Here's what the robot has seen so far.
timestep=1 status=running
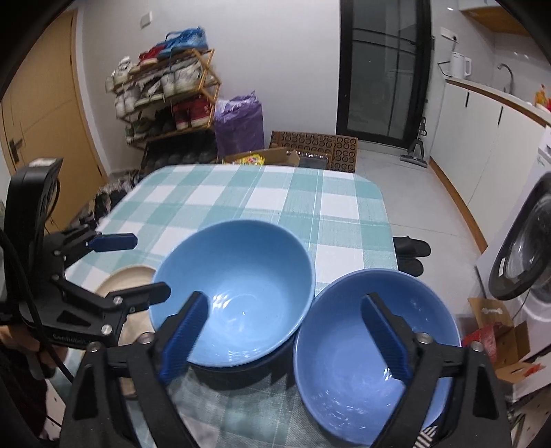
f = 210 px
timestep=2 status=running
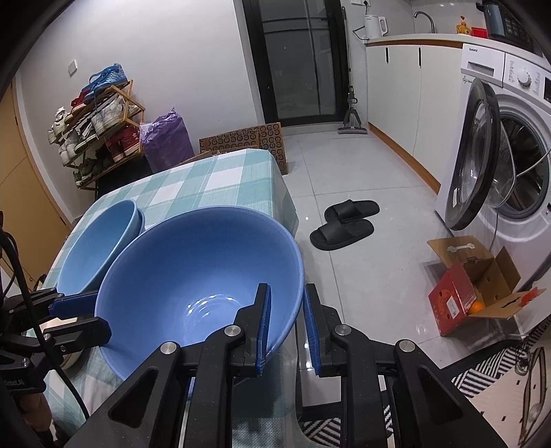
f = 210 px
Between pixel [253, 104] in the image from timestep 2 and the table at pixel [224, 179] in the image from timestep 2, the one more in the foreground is the table at pixel [224, 179] in the image from timestep 2.
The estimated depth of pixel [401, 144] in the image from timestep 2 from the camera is 120.8cm.
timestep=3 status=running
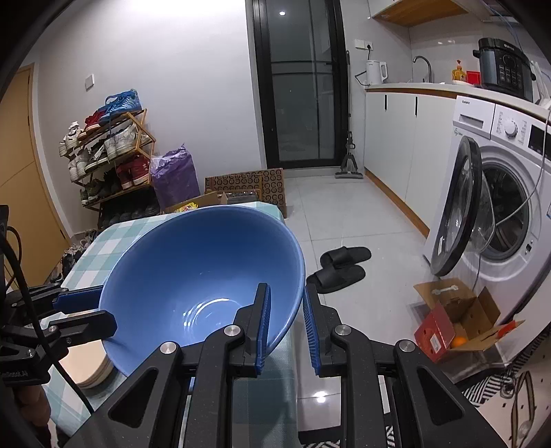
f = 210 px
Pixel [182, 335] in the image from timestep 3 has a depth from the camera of 16.8cm.
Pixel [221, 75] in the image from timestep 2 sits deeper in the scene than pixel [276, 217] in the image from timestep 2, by 52.1cm.
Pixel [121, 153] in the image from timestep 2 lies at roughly 83.8cm from the camera.
